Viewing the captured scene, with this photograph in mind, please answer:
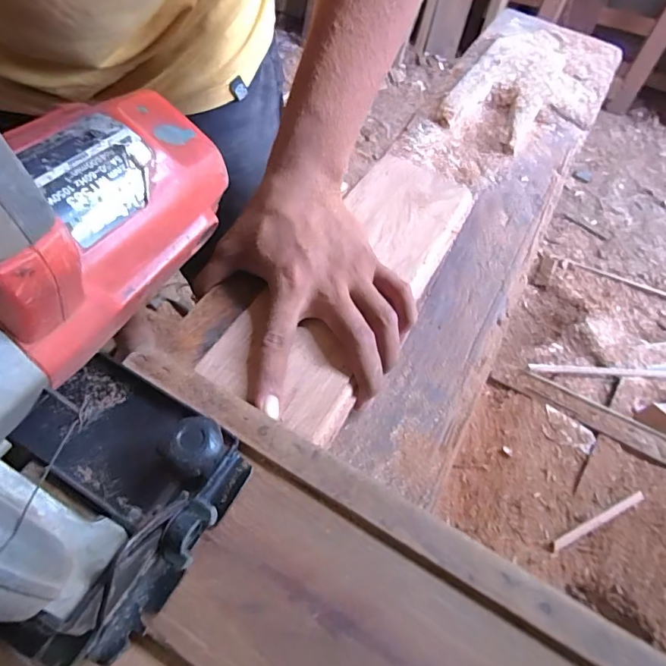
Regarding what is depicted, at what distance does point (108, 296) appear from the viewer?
0.20 meters

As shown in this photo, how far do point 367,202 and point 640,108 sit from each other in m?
1.85

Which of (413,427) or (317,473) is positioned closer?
(317,473)

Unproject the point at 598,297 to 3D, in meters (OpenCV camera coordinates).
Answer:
(0.711, -0.094, 1.205)

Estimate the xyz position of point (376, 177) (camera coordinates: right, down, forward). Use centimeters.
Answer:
(4.1, -14.8, 42.8)

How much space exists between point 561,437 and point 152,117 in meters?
0.84

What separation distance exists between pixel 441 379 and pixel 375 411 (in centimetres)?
6.1

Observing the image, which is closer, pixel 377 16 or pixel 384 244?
pixel 377 16

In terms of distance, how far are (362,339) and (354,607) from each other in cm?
15.3

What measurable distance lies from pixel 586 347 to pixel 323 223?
3.013ft

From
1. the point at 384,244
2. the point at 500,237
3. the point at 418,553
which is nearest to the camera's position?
the point at 418,553

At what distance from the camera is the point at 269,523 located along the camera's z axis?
24.5 centimetres

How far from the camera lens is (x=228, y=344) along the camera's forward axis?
0.31m

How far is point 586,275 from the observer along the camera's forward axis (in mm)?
1263

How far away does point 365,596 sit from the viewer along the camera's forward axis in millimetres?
231

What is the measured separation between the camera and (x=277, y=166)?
0.33 meters

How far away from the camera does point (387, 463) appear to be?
31.5 cm

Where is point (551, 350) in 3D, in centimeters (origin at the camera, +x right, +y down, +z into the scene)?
(49.1, 4.0, 101.5)

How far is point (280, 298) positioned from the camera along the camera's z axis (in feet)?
0.99

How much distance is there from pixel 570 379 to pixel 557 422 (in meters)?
0.13

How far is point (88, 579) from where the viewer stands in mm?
184

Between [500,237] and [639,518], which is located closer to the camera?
[500,237]

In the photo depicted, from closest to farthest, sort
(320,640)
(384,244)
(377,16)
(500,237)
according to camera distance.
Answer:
(320,640) < (377,16) < (384,244) < (500,237)
